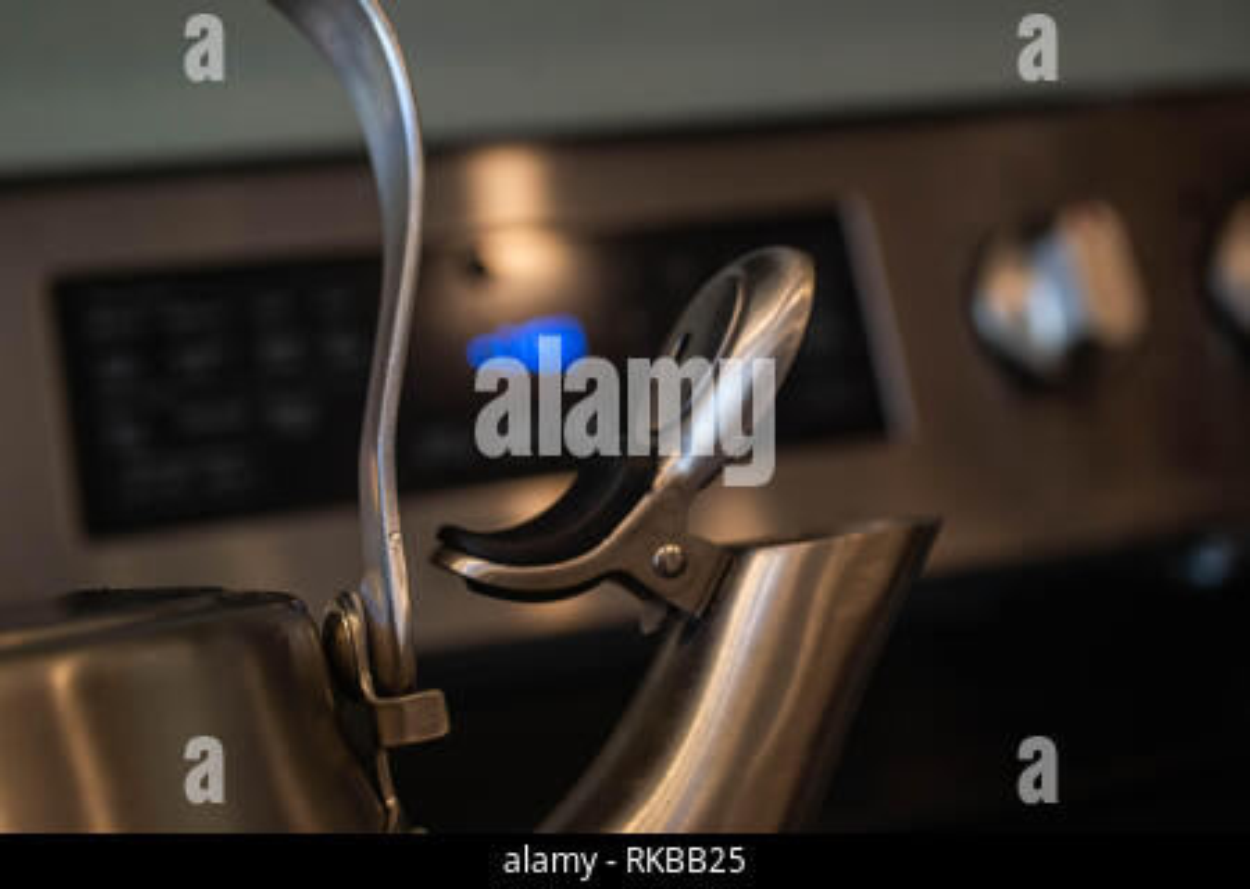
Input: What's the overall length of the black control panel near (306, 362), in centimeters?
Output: I make the black control panel near (306, 362) about 22.2 cm.
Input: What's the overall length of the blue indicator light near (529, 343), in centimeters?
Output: I make the blue indicator light near (529, 343) about 3.4 cm.
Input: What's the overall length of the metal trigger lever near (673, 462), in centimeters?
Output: I make the metal trigger lever near (673, 462) about 7.6 cm.
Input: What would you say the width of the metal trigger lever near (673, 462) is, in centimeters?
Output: The metal trigger lever near (673, 462): about 2.8 cm.
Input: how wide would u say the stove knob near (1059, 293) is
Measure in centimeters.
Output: Somewhere near 5.3 cm.
